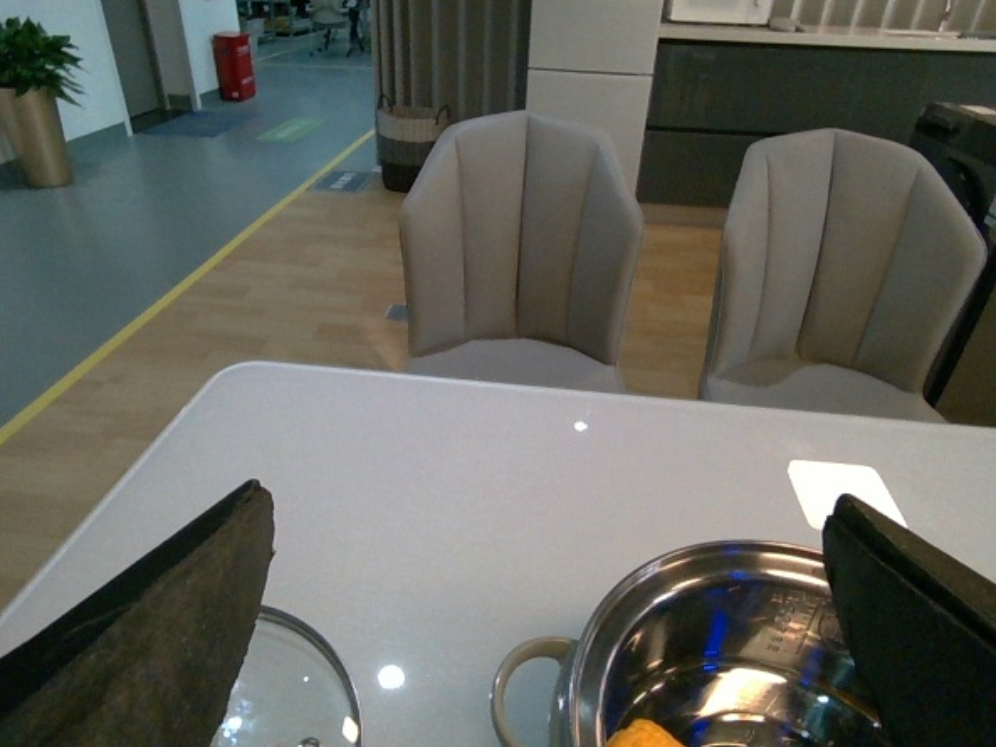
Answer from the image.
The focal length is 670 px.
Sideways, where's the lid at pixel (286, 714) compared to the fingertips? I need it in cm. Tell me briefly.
Probably 14.1 centimeters left.
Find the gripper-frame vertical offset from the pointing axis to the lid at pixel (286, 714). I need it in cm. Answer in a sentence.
Shift 35.6 centimeters down to line up.
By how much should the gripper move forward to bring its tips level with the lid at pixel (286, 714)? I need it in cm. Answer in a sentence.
The lid at pixel (286, 714) is 19.4 centimeters ahead.
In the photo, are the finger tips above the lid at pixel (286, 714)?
Yes.
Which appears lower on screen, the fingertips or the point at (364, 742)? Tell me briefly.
In the image, the point at (364, 742) appears lower than the fingertips.
